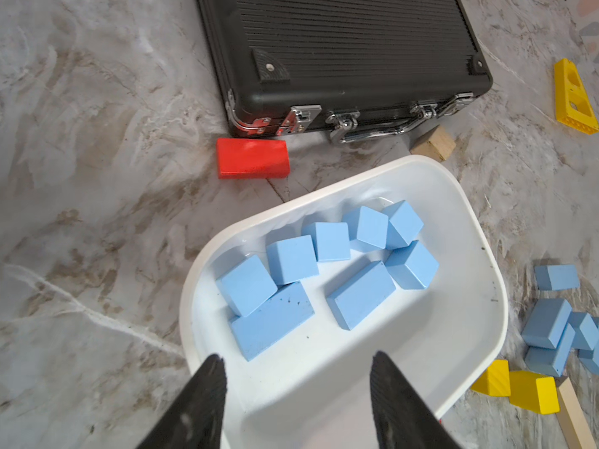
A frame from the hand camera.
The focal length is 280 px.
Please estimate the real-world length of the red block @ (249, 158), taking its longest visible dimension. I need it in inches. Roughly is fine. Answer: 2 inches
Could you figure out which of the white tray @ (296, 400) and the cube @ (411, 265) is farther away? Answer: the cube
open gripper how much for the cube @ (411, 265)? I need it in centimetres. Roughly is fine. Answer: 4 centimetres
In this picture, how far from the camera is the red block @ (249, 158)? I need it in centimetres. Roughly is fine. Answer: 24 centimetres
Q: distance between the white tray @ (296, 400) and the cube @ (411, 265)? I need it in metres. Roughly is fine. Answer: 0.14 metres
